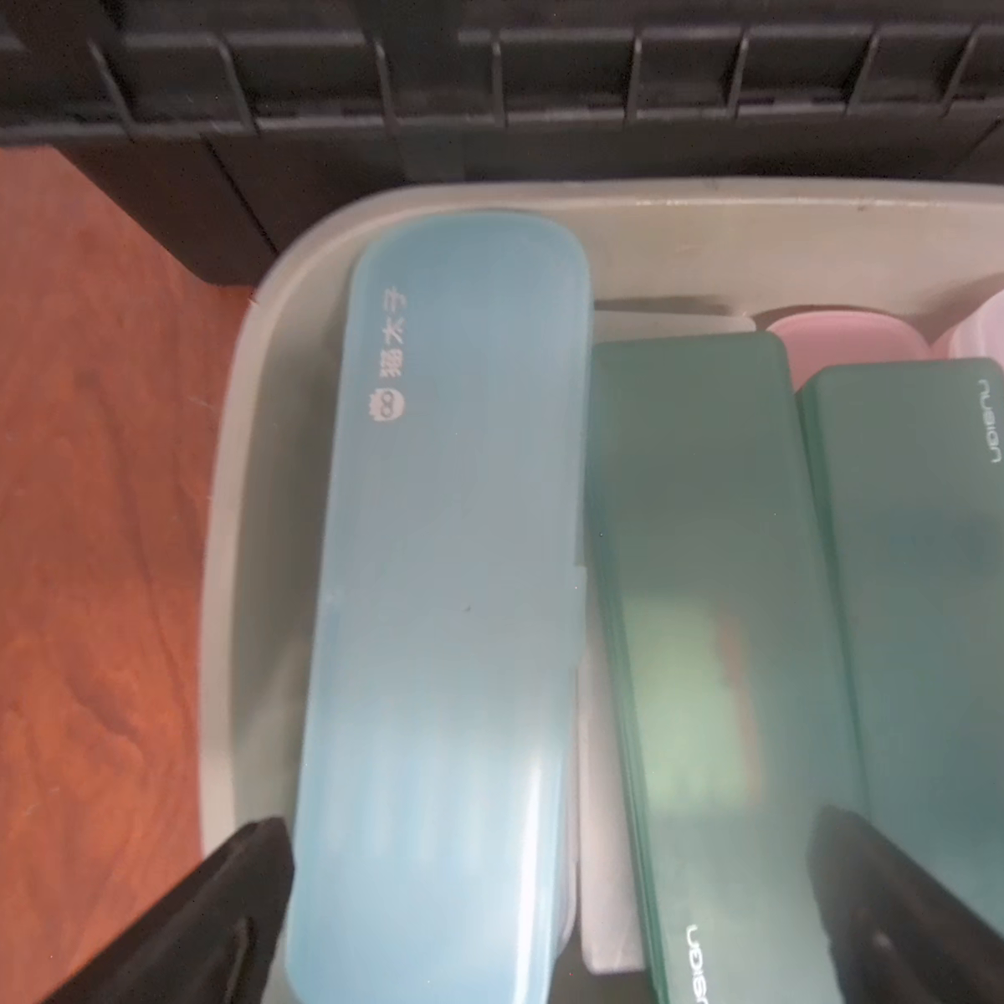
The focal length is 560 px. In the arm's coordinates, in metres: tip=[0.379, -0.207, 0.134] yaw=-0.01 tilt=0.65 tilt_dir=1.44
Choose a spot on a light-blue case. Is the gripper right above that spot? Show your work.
Light-blue case: pixel (426, 904)
Going straight down, the gripper lands at: (538, 756)
Error right in the image ~ -0.028 m
Error up in the image ~ -0.032 m
Image right, in the arm's axes = (cos(yaw), sin(yaw)) = (cos(-0.01), sin(-0.01)) = (1.000, -0.010)
Image up, in the arm's axes = (-sin(yaw), cos(yaw)) = (0.010, 1.000)
Move = error right * image right + error up * image up = -0.028 * (1.000, -0.010) + (-0.032) * (0.010, 1.000) = (-0.028, -0.032) m
New position = tip + move = (0.379, -0.207) + (-0.028, -0.032) = (0.351, -0.239) m
Distance to move = sqrt((-0.028)**2 + (-0.032)**2) = 0.043 m
Lined up (within 0.02 m)? 0.043 >= 0.02, so no
